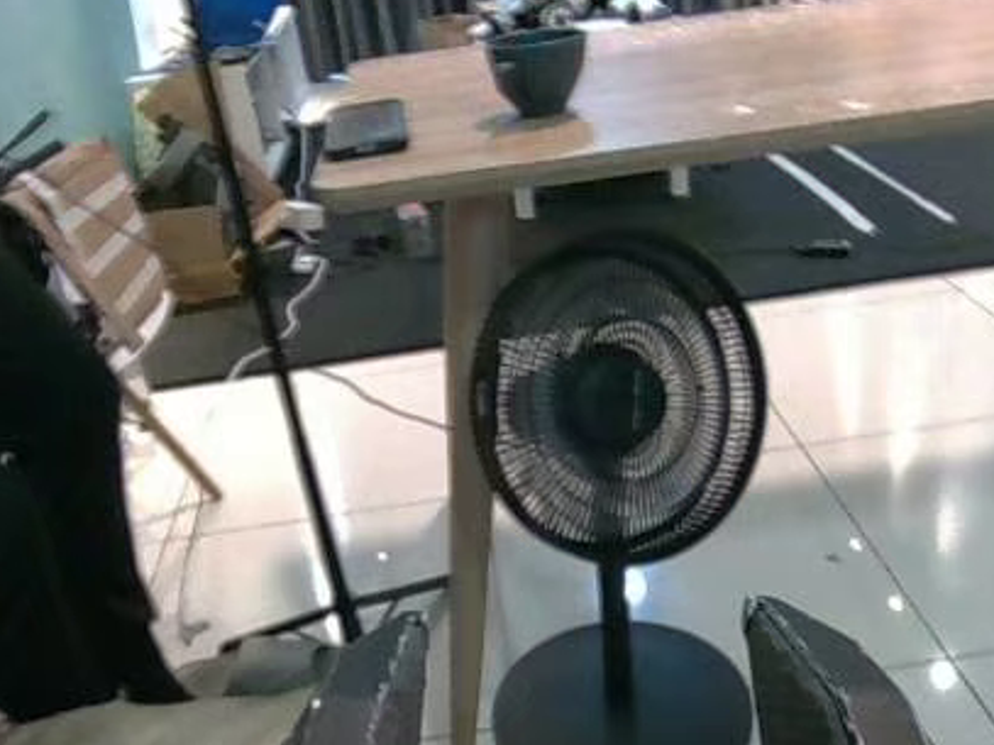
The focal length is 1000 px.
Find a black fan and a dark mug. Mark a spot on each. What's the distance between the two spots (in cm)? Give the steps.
Black fan: pixel (619, 355), depth: about 91.2 cm
Dark mug: pixel (536, 67), depth: about 83.3 cm
Offset in the image plane: about 24.3 cm
Depth offset = 91.2 - 83.3 = 7.9 cm
Distance = sqrt(offset in the image plane^2 + depth offset^2) = sqrt(24.3^2 + 7.9^2) = 25.6 cm
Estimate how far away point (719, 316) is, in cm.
92.4
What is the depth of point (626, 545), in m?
0.911
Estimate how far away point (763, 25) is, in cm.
112.4
